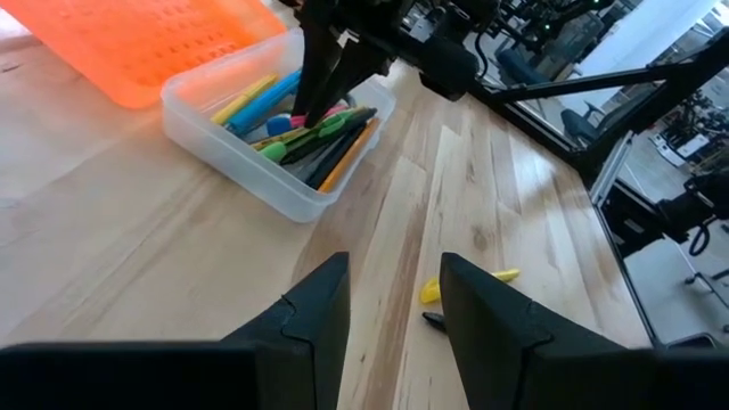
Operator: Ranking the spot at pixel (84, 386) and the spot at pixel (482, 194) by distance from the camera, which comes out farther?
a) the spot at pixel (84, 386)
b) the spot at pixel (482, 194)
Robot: b) the spot at pixel (482, 194)
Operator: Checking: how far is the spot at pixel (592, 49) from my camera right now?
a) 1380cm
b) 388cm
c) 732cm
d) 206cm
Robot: b) 388cm
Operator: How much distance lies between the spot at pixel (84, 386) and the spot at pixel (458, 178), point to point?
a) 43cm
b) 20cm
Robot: a) 43cm
